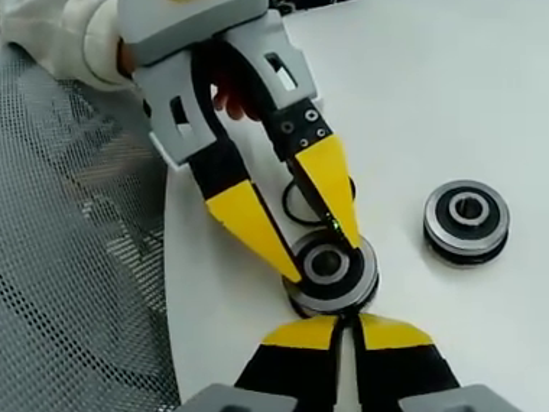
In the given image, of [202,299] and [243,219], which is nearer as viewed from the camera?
[243,219]

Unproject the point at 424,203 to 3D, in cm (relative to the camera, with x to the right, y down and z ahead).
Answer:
(7.9, 0.0, 14.9)

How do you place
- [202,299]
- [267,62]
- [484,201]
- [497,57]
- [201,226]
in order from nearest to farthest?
[484,201], [267,62], [202,299], [201,226], [497,57]

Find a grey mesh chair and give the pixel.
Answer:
[23,292]

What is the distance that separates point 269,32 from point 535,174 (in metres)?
0.172

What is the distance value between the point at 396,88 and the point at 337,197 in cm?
15.9

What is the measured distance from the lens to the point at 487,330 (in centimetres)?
9.7

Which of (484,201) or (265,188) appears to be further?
(265,188)

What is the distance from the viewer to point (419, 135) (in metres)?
0.183

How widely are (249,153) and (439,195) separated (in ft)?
0.470

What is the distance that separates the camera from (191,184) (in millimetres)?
226

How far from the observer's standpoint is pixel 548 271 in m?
0.097

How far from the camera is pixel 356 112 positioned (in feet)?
0.725

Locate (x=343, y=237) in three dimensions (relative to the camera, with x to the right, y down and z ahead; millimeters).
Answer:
(28, 14, 125)

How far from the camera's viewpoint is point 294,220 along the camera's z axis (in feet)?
0.563

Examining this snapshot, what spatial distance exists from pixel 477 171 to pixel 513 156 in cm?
3.0

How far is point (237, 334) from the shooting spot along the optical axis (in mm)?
138

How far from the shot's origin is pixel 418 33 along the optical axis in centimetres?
29.4
